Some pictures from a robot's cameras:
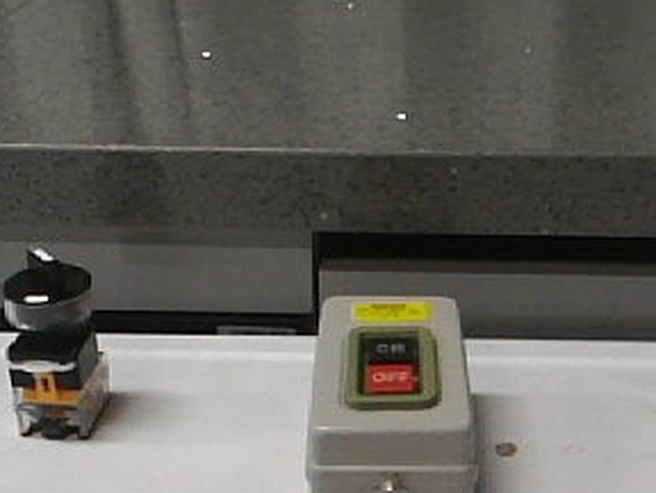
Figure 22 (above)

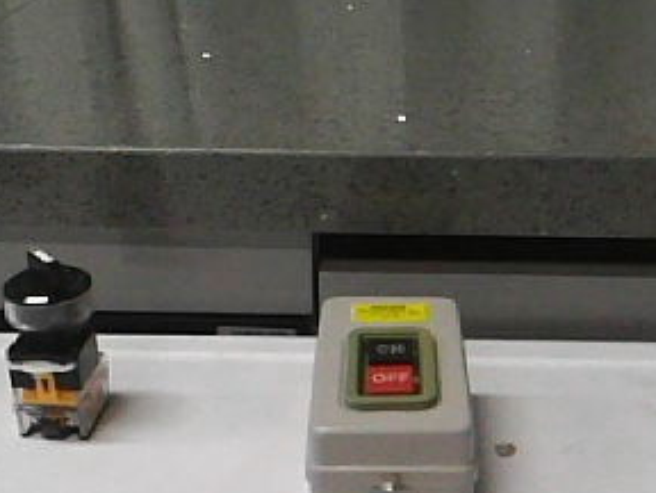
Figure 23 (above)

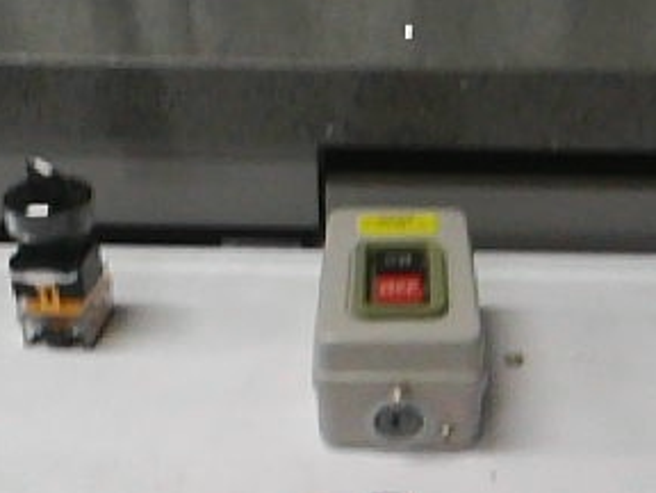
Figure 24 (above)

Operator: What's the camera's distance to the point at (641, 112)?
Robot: 47.8 centimeters
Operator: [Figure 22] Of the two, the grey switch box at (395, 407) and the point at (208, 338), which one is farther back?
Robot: The point at (208, 338)
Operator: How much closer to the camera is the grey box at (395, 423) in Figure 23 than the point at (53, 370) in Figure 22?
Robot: 6.3 centimeters
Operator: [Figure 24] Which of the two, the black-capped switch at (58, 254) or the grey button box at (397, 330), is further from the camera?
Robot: The black-capped switch
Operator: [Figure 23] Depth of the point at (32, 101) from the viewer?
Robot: 56.3 centimeters
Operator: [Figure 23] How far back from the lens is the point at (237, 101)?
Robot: 56.4 centimeters
